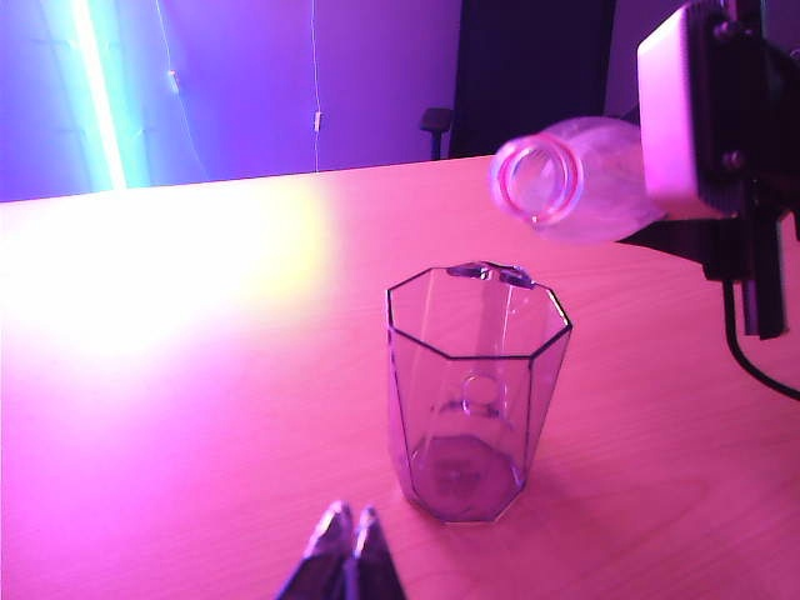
the mug real-world length:
126mm
measured depth of the mug:
222mm
the bottle depth estimate:
218mm
the mug width:
71mm
